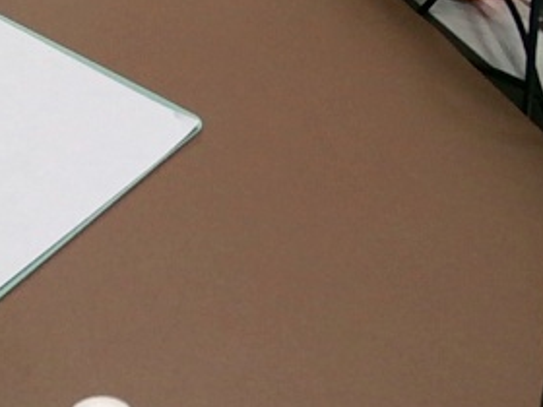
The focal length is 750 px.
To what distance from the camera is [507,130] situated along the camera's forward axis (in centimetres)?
43.5

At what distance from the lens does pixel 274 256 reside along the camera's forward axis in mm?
352

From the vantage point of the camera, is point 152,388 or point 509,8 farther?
point 509,8

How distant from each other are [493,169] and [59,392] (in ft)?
0.821

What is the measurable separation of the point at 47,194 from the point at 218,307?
0.344 ft

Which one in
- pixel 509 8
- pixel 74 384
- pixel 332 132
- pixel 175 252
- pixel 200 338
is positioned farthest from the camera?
pixel 509 8

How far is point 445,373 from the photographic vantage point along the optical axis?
32.0cm

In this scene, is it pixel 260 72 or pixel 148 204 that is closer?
pixel 148 204

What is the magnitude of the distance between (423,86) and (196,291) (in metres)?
0.204

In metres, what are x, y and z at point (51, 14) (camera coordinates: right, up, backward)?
(-0.143, 0.124, -0.473)

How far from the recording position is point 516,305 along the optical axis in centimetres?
35.0

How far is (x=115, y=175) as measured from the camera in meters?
0.374

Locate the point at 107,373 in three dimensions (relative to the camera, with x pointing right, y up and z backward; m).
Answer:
(-0.066, -0.069, -0.298)

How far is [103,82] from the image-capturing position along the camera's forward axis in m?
0.426

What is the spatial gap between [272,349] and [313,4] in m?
0.274

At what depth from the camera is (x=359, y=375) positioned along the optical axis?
314 mm

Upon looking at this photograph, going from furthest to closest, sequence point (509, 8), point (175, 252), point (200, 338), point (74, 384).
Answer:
point (509, 8), point (175, 252), point (200, 338), point (74, 384)

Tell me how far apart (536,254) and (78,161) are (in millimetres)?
226

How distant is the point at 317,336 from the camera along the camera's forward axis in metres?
0.325

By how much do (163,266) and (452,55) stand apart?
244 mm

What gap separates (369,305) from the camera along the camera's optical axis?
1.113 feet

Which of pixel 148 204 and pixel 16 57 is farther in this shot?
pixel 16 57

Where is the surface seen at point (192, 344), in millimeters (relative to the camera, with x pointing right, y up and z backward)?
(-33, -59, -313)
